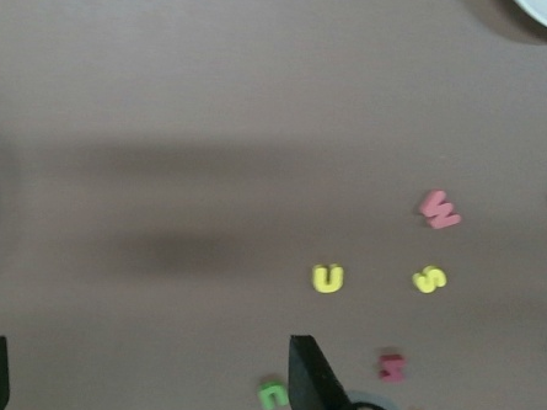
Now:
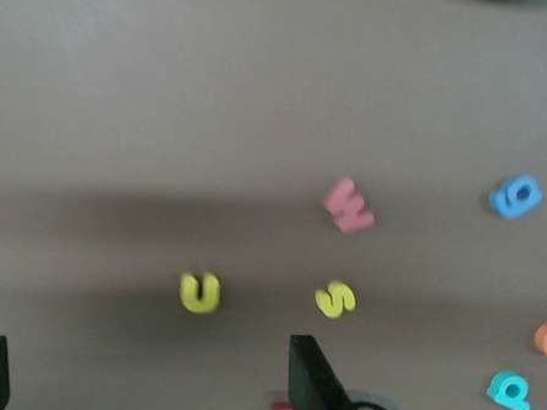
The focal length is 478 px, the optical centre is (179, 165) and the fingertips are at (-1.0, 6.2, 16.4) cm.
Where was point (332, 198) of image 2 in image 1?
[427, 206]
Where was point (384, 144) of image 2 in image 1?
[468, 161]
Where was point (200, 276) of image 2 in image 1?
[328, 267]
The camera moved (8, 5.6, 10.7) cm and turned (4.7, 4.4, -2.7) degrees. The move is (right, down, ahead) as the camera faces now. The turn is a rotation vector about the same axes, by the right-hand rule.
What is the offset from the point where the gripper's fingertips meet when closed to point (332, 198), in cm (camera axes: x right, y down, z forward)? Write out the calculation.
Match in image 1: (427, 206)
Lens distortion: small
Without the rotation = (427, 206) rotated by (-4.7, -4.4, 2.7) degrees = (382, 254)
Shift in y = 254 - 198 = 56 px
Pixels from centre = 254 - 165 = 89 px
Depth = (focal length × move down - pixels from centre × move ahead) / shift = (478 × 5.6 - 89 × 10.7) / 56 = (2676.8 - 952.3) / 56 = 1724.5 / 56 = 30.8 cm
Right of the camera = (x - centre x) × depth / focal length = (332 - 179) × 30.8 / 478 = 9.9 cm
Down from the camera = (y - centre y) × depth / focal length = (198 - 165) × 30.8 / 478 = 2.1 cm
From the fingertips = (right, down, depth) - fingertips = (9.9, 2.1, 30.8) - (-1.0, 6.2, 16.4) = (10.9, -4.1, 14.4) cm
Between the fingers? no
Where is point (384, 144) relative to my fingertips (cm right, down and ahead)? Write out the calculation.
Match in image 1: (468, 161)
Lens distortion: small
Without the rotation = (468, 161) rotated by (-4.7, -4.4, 2.7) degrees = (420, 212)
Shift in y = 212 - 144 = 68 px
Pixels from centre = 212 - 165 = 47 px
Depth = (focal length × move down - pixels from centre × move ahead) / shift = (478 × 5.6 - 47 × 10.7) / 68 = (2676.8 - 502.9) / 68 = 2173.9 / 68 = 32.0 cm
Right of the camera = (x - centre x) × depth / focal length = (384 - 179) × 32.0 / 478 = 13.7 cm
Down from the camera = (y - centre y) × depth / focal length = (144 - 165) × 32.0 / 478 = -1.4 cm
From the fingertips = (right, down, depth) - fingertips = (13.7, -1.4, 32.0) - (-1.0, 6.2, 16.4) = (14.7, -7.6, 15.6) cm
Between the fingers? no
